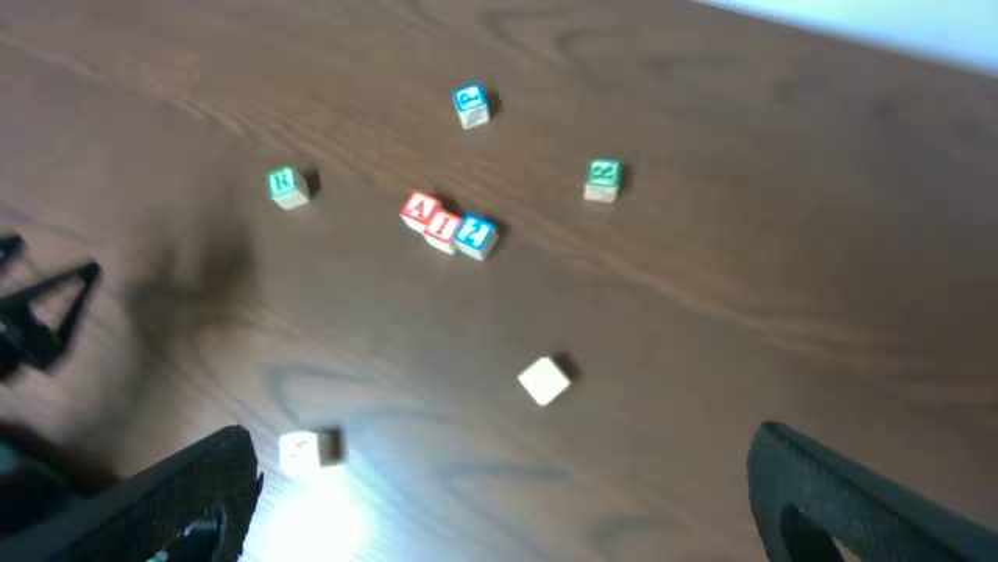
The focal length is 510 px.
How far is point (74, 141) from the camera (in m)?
0.622
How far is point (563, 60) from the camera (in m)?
0.566
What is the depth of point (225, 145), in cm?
58.9
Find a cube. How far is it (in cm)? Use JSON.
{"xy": [476, 236], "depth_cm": 48.0}
